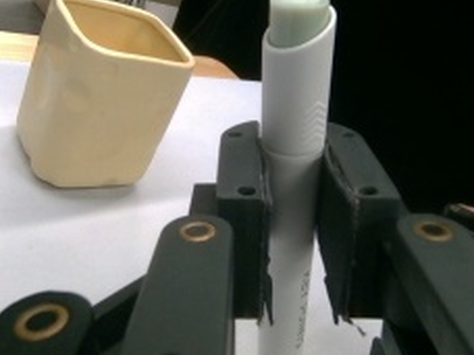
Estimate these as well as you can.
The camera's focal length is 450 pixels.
Q1. How wide is the cream square cup, so I know how far to open the claw? Tell me briefly.
A1. That'd be about 3.8 inches.

Q2. whats closer to the camera the white tube or the cream square cup
Tell me briefly.
A2. The white tube is closest.

